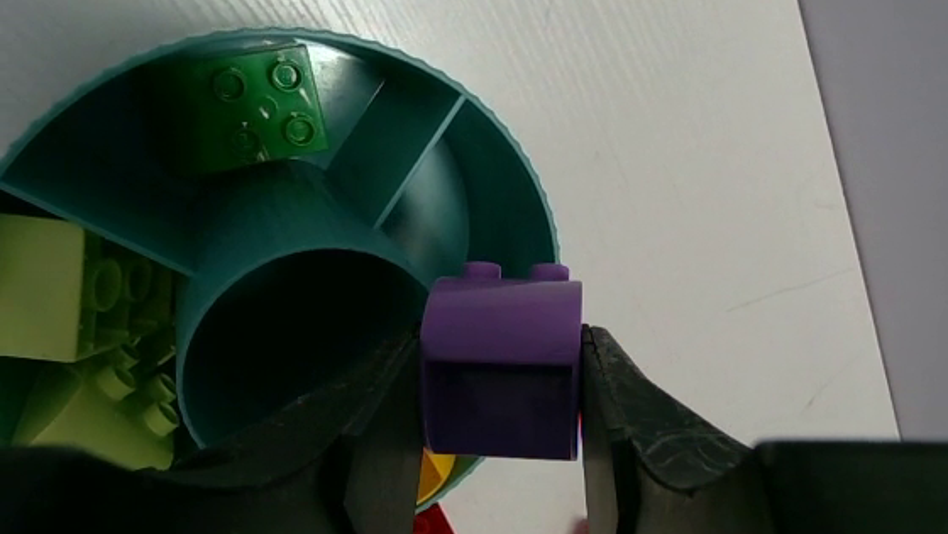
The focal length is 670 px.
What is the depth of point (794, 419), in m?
0.442
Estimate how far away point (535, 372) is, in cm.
13.3
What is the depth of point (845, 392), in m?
0.458
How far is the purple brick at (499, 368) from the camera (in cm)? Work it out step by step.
Real span: about 3.7 cm
Opposite edges: (498, 457), (502, 279)
Span in the image = sqrt((502 - 498)^2 + (457 - 279)^2) = 178 px
Depth = focal length * real span / span in the image = 670 * 3.7 / 178 = 13.9 cm
